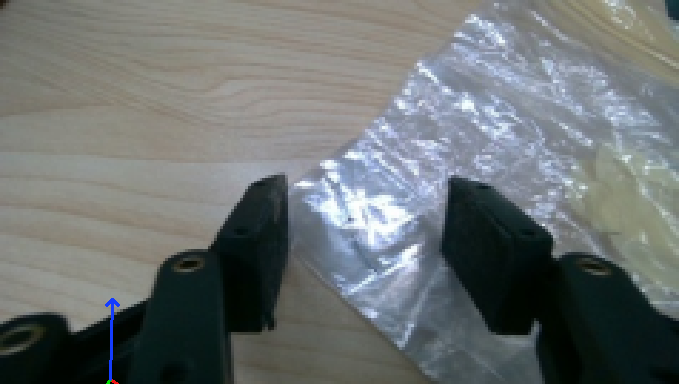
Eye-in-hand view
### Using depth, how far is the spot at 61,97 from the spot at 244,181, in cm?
8.4 centimeters

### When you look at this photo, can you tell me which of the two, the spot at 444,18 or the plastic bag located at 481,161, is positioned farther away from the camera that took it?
the spot at 444,18

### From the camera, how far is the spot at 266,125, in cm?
12.9 centimeters

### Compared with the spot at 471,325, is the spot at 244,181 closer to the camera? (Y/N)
N

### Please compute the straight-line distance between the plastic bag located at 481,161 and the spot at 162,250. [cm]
10.6 centimeters

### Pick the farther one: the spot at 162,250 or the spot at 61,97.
the spot at 61,97

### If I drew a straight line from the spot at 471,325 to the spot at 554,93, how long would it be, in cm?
9.4 centimeters

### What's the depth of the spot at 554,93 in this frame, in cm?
13.1 centimeters

